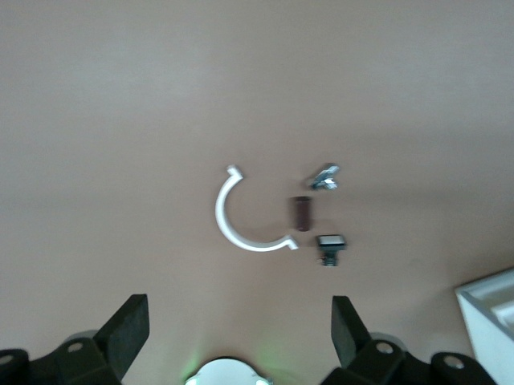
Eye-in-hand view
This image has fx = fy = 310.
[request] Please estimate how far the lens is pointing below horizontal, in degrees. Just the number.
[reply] 73
